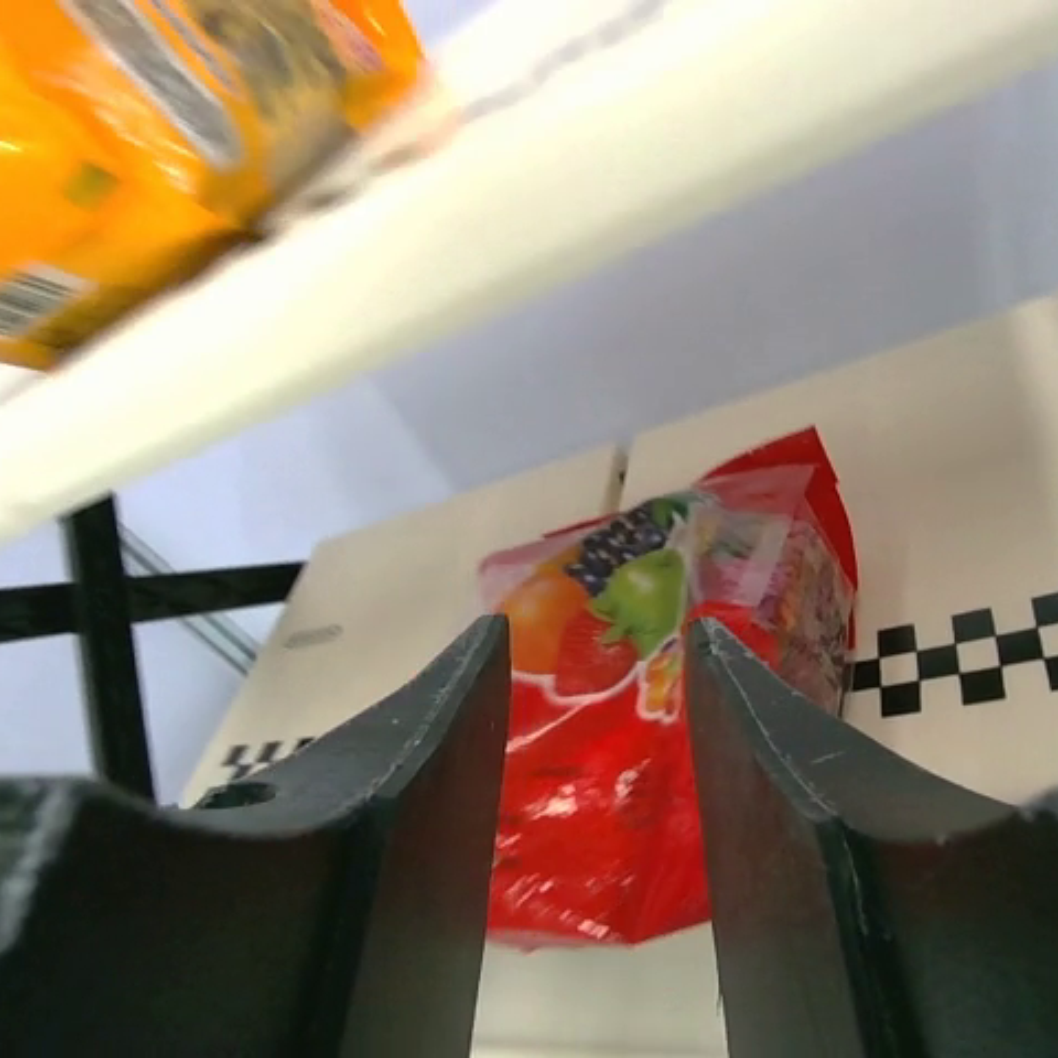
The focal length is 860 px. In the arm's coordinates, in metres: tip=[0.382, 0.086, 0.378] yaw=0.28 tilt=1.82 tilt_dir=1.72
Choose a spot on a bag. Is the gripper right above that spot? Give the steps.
Bag: at (600, 865)
Spot straight below the gripper: (856, 972)
Gap right in the picture ≈ -0.046 m
Gap up in the picture ≈ 0.015 m
Picture right, in the arm's axes = (cos(yaw), sin(yaw)) = (cos(0.28), sin(0.28)) = (0.961, 0.276)
Picture up, in the arm's axes = (-sin(yaw), cos(yaw)) = (-0.276, 0.961)
Move = gap right × picture right + gap up × picture up = -0.046 × (0.961, 0.276) + 0.015 × (-0.276, 0.961) = (-0.048, 0.002) m
New position = tip + move = (0.382, 0.086) + (-0.048, 0.002) = (0.334, 0.088) m
Distance to move = √((-0.048)² + 0.002²) = 0.048 m
Lined up (within 0.02 m)? 0.048 ≥ 0.02, so no
